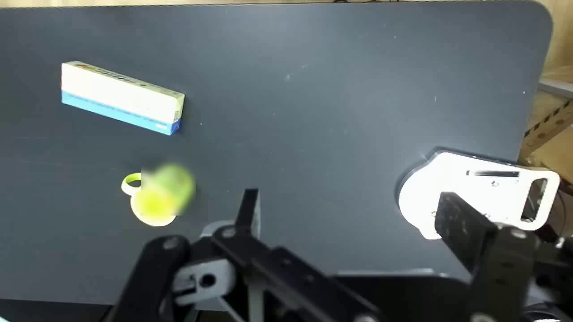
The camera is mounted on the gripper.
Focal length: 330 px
30 cm wide hole, the mug located at 162,196 pass or not yes
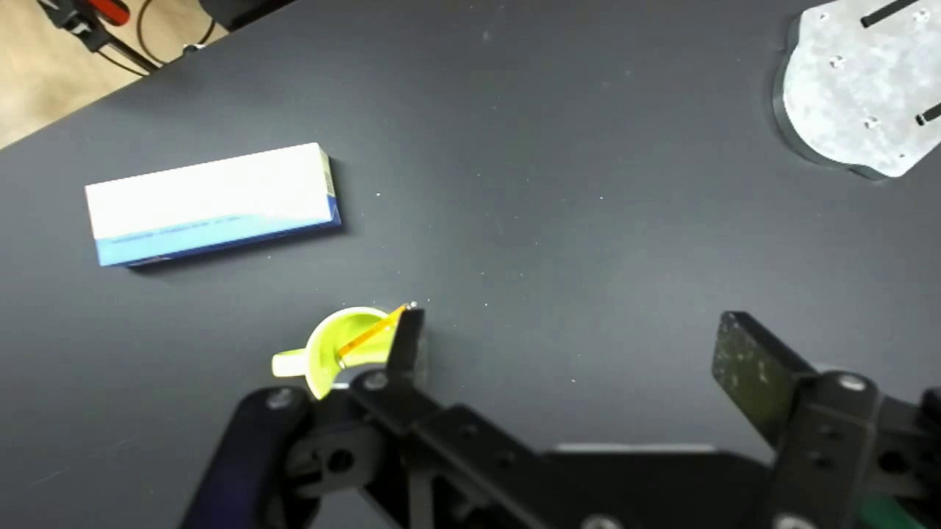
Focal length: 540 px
3 cm wide hole, the box located at 191,210 pass or not no
